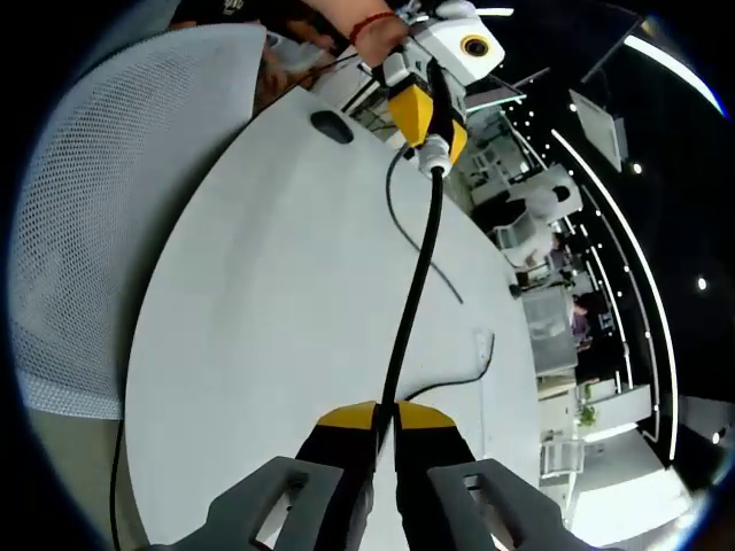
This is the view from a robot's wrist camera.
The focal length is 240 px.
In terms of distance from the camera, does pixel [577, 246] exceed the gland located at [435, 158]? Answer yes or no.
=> yes
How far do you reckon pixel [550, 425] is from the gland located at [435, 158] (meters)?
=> 3.506
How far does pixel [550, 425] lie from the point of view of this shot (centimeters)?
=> 214.8
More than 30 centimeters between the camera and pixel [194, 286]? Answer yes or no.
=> no
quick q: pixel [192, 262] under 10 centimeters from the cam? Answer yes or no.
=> no
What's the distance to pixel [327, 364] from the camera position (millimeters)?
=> 247
